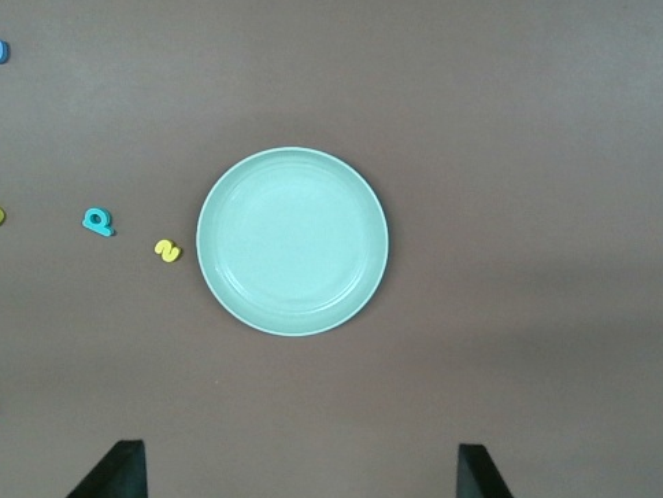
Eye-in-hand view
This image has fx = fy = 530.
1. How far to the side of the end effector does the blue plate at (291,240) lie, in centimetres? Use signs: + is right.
-4
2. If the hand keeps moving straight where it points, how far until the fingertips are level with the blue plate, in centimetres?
41
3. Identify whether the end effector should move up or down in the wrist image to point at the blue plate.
up
